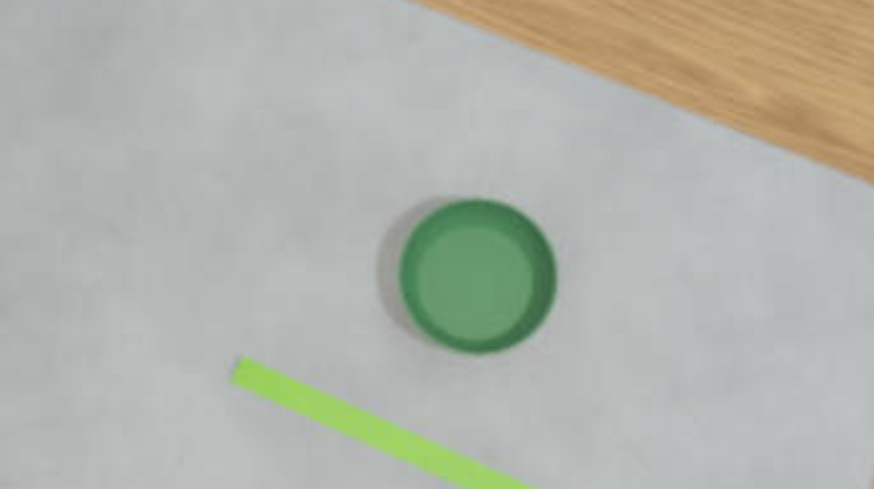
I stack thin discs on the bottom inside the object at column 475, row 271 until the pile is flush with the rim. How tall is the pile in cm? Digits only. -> 1.5
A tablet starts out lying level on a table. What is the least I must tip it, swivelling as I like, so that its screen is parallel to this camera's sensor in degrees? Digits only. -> 13
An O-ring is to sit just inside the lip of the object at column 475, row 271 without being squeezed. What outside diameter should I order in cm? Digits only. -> 6.1
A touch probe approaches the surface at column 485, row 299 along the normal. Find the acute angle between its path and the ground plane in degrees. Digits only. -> 90
